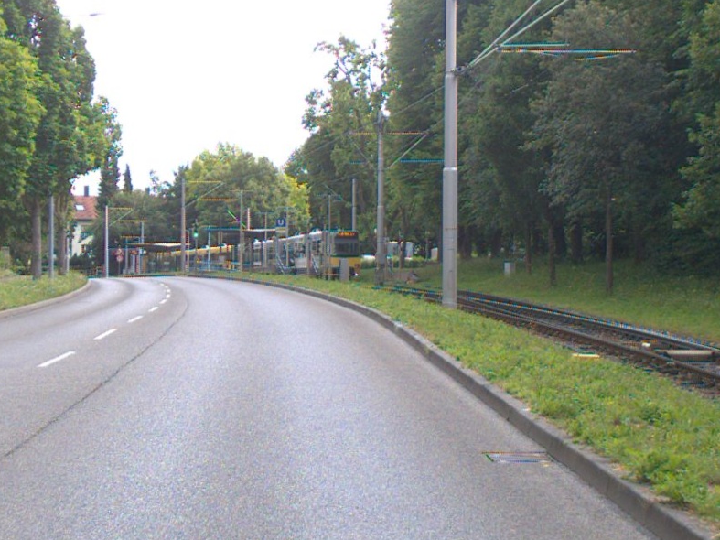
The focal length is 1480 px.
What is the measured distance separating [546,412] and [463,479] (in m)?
2.93

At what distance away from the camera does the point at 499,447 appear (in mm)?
11882

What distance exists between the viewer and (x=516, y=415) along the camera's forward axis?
13.7 m

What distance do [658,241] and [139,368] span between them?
139ft

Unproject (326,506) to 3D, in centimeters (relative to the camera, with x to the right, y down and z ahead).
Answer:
(-21, 136, 893)

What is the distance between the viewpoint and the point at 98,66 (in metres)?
64.2

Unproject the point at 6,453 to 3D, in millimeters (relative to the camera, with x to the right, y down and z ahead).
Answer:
(-2668, 1323, 10986)

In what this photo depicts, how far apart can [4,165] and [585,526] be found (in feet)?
96.3

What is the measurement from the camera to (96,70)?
64.2 metres

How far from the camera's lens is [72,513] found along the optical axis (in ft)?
28.2

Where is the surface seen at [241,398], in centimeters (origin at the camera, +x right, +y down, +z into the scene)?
(-124, 128, 1535)

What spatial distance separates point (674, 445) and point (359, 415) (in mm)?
4024

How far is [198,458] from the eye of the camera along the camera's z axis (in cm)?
1087

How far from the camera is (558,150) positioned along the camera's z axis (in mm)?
58561

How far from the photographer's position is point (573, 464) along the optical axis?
11.0 metres

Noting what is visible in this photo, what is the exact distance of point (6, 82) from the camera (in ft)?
113

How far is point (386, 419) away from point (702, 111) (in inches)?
1348
